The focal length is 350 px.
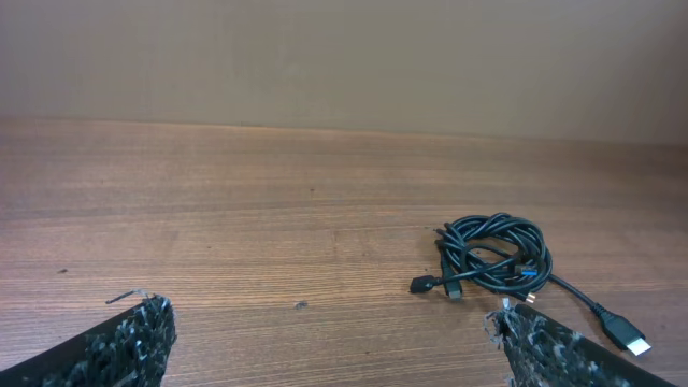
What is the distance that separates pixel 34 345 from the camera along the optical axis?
0.25 meters

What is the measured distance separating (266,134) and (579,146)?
2.011ft

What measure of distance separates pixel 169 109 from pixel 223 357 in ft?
1.48

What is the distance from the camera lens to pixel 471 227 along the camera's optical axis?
388 millimetres

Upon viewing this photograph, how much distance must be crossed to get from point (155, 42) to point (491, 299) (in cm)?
56.1

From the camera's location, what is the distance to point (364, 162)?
534mm

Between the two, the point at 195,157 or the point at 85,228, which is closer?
the point at 85,228

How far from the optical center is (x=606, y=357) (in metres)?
0.07

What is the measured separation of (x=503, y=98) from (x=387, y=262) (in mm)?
454

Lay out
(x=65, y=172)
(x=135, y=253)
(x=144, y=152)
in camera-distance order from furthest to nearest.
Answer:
(x=144, y=152), (x=65, y=172), (x=135, y=253)

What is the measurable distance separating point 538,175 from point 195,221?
1.699 feet

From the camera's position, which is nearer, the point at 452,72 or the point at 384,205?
the point at 384,205

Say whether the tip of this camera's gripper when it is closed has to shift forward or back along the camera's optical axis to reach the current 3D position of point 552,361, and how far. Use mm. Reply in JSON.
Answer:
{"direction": "back", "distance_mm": 18}

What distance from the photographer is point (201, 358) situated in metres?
0.25

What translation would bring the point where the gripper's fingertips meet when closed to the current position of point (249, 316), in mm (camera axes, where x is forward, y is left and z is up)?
(191, 77, -67)

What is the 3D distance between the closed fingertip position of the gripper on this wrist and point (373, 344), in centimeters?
20.4

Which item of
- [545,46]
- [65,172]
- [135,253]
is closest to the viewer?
[135,253]

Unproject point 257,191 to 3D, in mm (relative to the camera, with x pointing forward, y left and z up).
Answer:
(438, 109, 3)

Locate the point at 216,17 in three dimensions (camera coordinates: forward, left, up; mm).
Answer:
(505, 187, 258)

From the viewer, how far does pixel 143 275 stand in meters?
0.31

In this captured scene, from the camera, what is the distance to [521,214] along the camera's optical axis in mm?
462

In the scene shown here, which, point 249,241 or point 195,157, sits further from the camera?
point 195,157

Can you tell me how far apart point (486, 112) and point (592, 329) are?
44.0cm

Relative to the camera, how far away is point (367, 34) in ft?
1.80

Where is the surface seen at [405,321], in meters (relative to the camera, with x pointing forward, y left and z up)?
(0.300, -0.053, -0.110)

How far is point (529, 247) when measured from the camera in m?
0.36

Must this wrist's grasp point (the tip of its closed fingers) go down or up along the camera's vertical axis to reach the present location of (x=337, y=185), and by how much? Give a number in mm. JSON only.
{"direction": "up", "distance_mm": 46}
